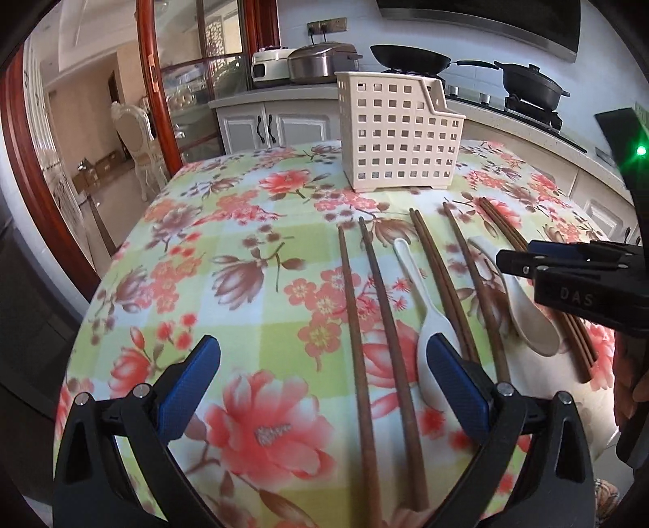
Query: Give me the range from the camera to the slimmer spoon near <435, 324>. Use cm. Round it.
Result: Depth: 15 cm.
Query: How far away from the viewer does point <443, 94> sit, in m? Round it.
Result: Looks like 0.25 m.
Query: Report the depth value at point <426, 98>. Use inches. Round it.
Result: Roughly 8 in.
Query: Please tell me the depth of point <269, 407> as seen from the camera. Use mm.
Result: Looks like 133 mm.
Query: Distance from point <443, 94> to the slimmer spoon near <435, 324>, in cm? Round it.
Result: I get 30 cm.
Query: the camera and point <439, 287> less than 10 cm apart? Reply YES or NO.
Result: NO
